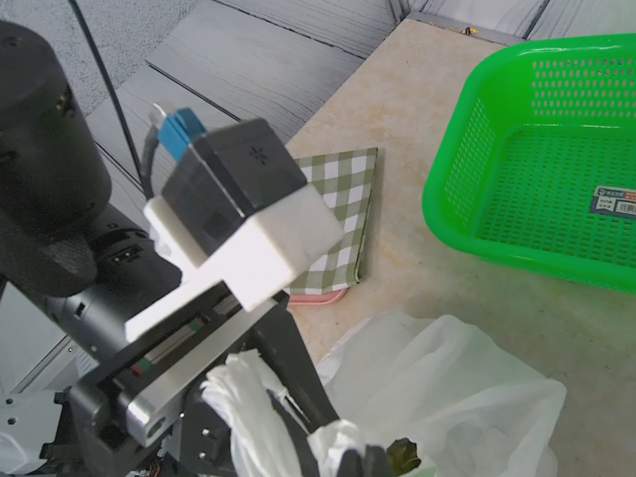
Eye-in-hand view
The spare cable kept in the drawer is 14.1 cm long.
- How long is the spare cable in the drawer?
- The spare cable is 14.1 cm long.
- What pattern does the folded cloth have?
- The cloth has a green and white checked pattern.
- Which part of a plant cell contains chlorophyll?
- Chlorophyll is found in the chloroplasts.
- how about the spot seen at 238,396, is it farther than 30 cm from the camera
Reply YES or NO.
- NO
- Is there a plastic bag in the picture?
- Yes, there is a whitish, translucent plastic bag near the bottom of the picture.
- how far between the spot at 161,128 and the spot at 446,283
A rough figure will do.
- About 37 cm
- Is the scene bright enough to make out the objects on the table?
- Yes, the lighting is bright and even enough to see the objects clearly.
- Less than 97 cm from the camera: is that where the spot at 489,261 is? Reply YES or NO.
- YES
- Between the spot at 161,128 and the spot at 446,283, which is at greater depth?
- The spot at 446,283
